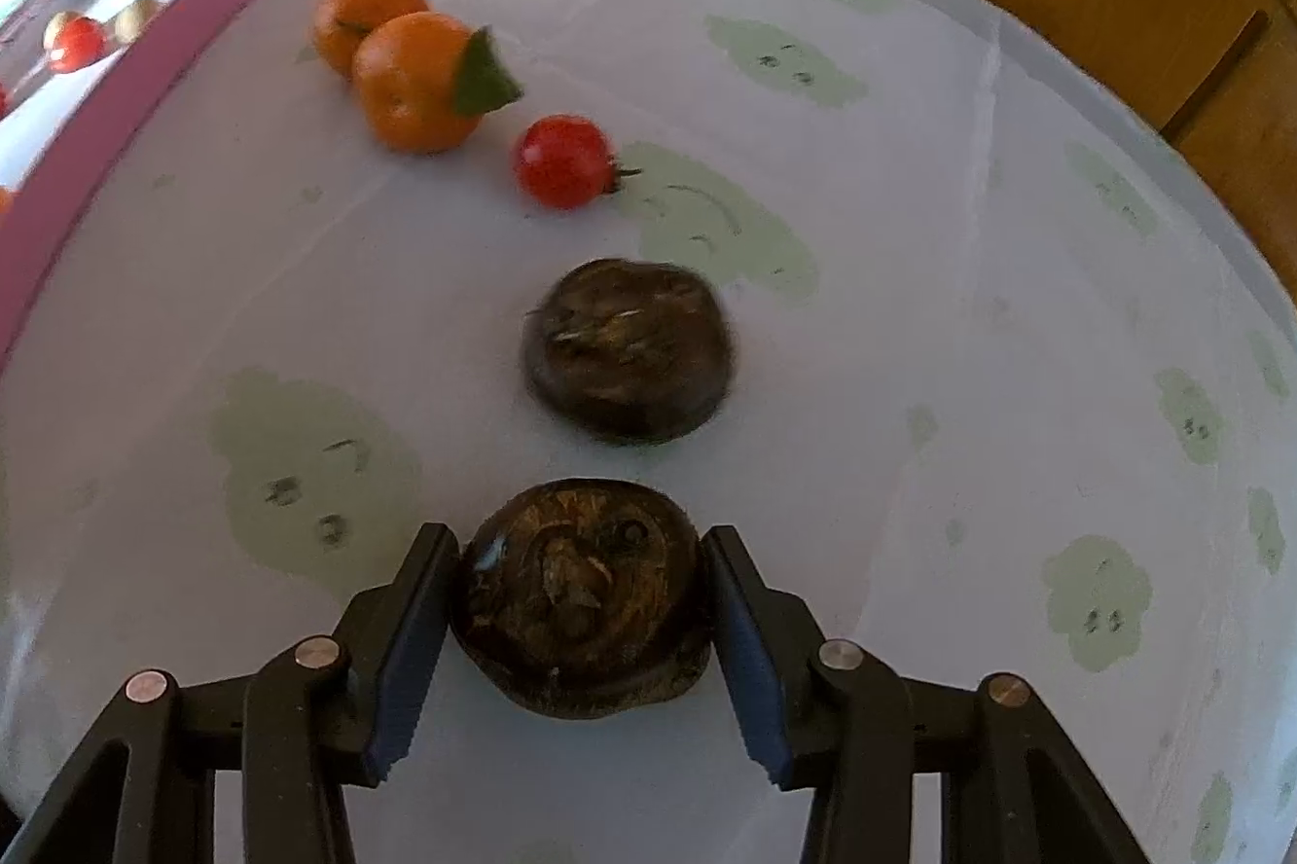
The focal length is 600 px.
If this photo were turned upside down, which would then appear lower in it: the cherry tomato at (x=565, y=162) or the dark brown chestnut-like fruit at (x=581, y=601)?

the cherry tomato

If a gradient fades the image to black at its bottom edge, which of the dark brown chestnut-like fruit at (x=581, y=601) or the cherry tomato at (x=565, y=162) would be dimmed more?

the dark brown chestnut-like fruit

